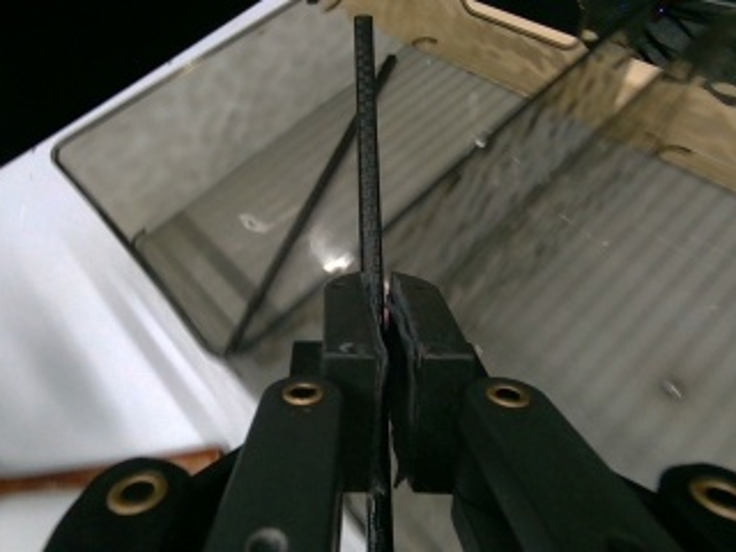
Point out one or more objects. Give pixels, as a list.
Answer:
- thin black stick (366, 148)

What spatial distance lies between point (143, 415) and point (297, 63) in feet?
0.72

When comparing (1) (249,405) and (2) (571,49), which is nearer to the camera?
(1) (249,405)

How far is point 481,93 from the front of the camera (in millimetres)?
325

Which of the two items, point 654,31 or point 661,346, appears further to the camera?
point 654,31

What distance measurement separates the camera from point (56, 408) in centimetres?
23.9

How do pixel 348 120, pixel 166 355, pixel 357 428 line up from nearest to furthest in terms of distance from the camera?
pixel 357 428, pixel 166 355, pixel 348 120

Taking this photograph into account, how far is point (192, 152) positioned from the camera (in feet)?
0.93

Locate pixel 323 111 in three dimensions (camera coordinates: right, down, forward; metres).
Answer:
(-0.031, -0.110, 0.333)

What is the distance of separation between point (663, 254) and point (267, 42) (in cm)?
23.4

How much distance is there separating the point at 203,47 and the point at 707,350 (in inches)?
15.44

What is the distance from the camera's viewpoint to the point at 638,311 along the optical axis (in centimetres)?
23.5

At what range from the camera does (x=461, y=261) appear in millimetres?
251

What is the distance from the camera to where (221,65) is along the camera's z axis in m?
0.27

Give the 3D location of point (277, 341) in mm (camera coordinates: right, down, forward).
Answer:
(-32, 23, 171)

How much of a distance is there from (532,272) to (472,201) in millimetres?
58

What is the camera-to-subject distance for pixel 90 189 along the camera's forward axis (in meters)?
0.25

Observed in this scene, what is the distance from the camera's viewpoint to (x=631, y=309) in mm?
236
